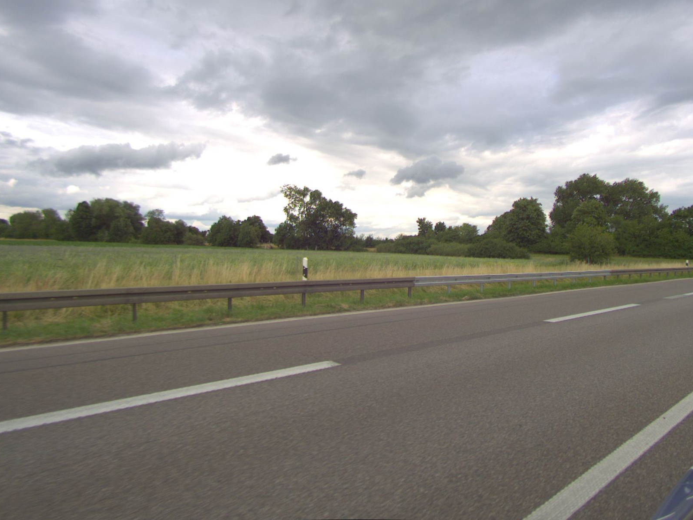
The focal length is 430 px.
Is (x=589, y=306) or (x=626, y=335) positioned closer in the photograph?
(x=626, y=335)

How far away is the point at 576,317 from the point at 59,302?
35.3 feet

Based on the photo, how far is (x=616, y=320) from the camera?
9732 mm

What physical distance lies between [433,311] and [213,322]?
538cm

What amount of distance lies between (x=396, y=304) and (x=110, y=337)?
714cm

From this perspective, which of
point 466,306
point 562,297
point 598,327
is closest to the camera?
point 598,327

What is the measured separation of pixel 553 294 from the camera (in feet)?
53.2

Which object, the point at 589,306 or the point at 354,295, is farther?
the point at 354,295

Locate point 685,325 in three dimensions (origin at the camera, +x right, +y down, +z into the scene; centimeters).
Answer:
(742, 137, 921)

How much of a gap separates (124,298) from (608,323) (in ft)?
33.0

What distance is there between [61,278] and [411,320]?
913 centimetres

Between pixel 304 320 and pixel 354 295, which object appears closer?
pixel 304 320

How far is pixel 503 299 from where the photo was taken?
554 inches

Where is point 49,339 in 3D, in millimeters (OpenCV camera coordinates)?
(-4830, 1238, 7165)

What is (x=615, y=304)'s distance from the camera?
1286 cm

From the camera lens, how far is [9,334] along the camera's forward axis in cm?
723

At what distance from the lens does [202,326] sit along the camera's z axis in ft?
28.0

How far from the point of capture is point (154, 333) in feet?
25.8

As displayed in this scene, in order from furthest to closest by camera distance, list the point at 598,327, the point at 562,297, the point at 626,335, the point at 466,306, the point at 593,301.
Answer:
the point at 562,297 > the point at 593,301 > the point at 466,306 > the point at 598,327 > the point at 626,335

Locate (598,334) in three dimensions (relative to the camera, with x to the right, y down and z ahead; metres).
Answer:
(4.78, 1.35, 8.03)

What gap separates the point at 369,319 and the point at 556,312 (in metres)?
5.23

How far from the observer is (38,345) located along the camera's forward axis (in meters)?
6.86

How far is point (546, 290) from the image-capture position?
17.5 metres
